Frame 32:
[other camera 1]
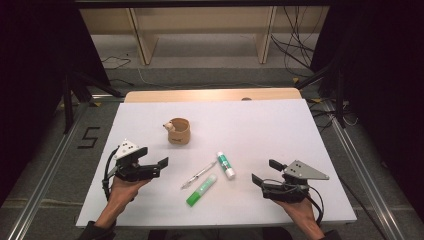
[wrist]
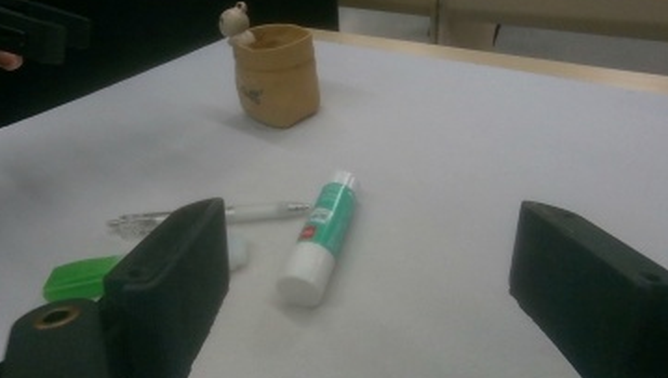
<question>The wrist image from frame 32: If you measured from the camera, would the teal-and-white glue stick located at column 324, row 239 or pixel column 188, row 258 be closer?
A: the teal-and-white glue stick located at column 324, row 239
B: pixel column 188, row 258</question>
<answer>B</answer>
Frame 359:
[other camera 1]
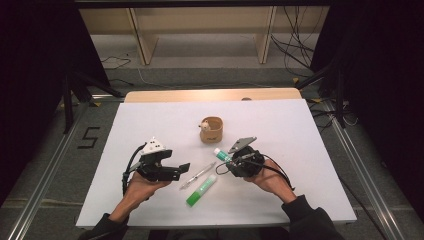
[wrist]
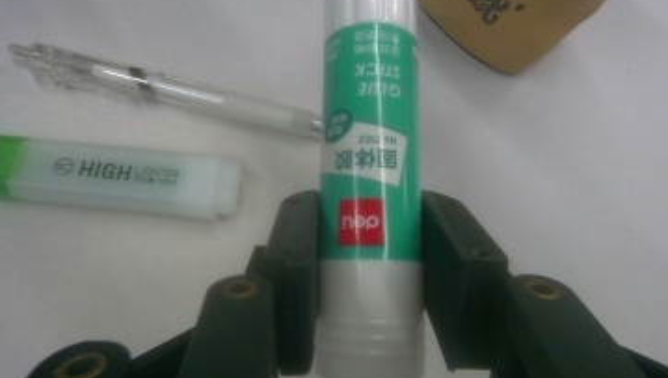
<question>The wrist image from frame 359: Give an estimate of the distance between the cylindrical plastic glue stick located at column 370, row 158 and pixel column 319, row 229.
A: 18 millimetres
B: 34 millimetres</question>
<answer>A</answer>
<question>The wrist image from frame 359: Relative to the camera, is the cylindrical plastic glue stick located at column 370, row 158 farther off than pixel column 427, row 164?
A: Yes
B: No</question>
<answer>B</answer>
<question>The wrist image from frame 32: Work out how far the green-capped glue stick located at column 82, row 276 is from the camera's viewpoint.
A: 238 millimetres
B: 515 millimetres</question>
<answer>A</answer>
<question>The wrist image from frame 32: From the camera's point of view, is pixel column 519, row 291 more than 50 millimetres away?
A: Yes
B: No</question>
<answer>A</answer>
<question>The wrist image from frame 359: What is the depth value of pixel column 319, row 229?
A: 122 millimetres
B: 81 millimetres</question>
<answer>B</answer>
